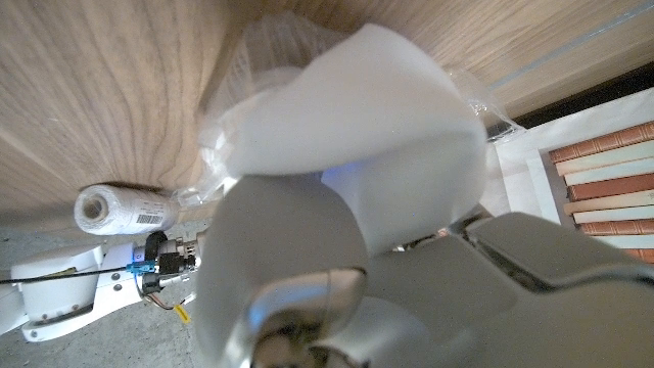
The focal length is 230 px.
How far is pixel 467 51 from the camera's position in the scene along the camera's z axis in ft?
0.523

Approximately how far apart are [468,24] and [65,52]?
19.6cm

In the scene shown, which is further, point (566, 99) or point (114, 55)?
point (566, 99)

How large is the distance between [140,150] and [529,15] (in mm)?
290

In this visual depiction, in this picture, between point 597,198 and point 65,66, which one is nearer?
point 65,66

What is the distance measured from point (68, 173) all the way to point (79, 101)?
0.419 feet

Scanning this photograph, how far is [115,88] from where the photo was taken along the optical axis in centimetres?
11.7

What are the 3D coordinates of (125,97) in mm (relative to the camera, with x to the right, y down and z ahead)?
(-111, -49, 124)

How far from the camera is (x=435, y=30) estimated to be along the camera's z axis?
0.130 m

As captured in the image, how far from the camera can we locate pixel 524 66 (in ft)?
0.669

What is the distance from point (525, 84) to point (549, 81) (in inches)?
1.34

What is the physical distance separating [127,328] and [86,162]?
24.60 inches

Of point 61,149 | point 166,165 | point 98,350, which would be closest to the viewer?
point 61,149

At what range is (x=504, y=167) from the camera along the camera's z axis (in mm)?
400

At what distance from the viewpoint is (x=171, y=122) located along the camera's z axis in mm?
158

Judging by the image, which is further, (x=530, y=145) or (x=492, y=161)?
(x=492, y=161)

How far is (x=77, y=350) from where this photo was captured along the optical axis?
1.760ft

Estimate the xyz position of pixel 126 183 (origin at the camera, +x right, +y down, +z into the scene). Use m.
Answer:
(-0.226, -0.012, 0.253)

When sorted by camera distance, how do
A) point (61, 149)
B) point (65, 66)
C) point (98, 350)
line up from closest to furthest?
point (65, 66), point (61, 149), point (98, 350)

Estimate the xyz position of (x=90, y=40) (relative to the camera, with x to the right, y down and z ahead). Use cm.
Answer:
(-9.4, -5.6, 9.0)

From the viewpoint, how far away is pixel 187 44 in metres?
0.102

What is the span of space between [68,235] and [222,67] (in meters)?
0.591

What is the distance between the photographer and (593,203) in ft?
1.072
